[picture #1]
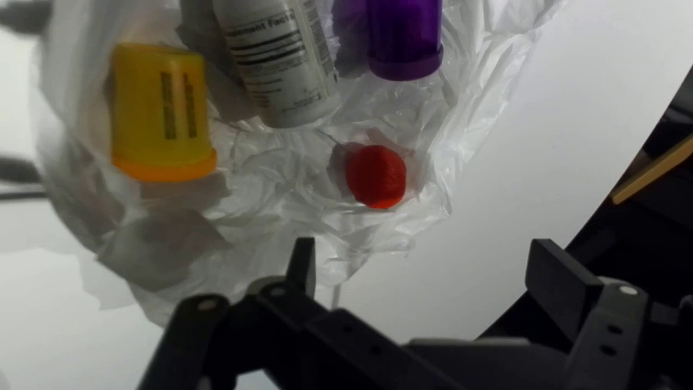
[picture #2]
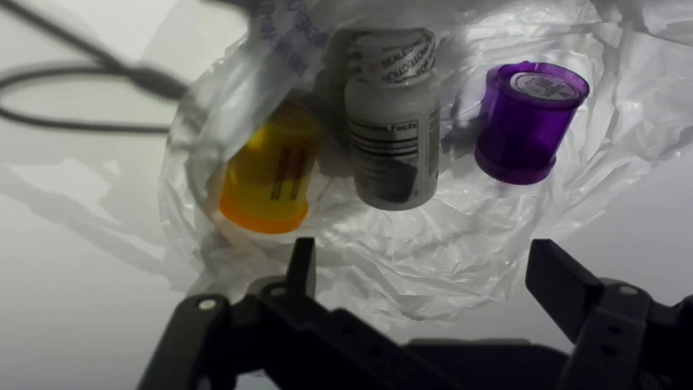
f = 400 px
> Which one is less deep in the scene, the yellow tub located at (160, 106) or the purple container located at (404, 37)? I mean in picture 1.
The closer one is the yellow tub.
